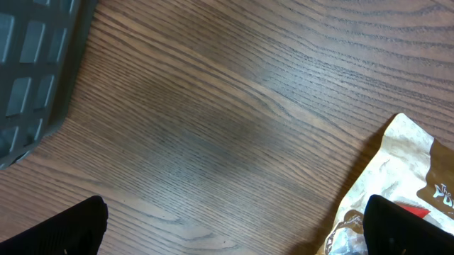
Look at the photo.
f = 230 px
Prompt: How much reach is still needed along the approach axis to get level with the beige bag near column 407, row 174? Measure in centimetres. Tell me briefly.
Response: The beige bag: 8.7 centimeters.

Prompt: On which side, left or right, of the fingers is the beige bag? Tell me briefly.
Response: It's right for the beige bag.

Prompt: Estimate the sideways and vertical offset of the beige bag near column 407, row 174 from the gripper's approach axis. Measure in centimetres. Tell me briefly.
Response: It's 15.4 centimeters to the right and 4.9 centimeters down.

